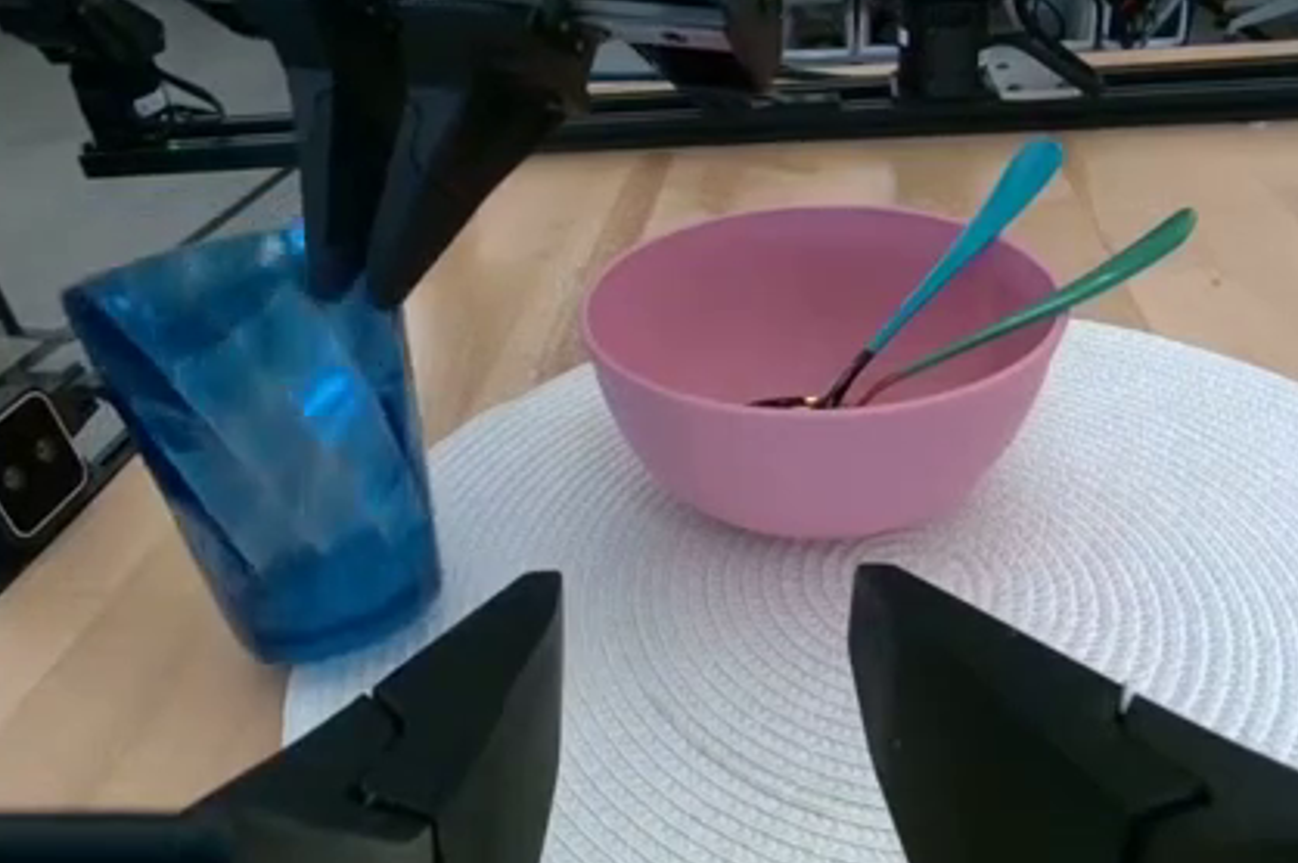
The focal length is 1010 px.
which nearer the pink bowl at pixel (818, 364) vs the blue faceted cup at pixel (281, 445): blue faceted cup
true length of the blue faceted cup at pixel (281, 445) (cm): 12.1
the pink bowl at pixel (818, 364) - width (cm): 12.6
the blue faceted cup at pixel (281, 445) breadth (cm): 7.0
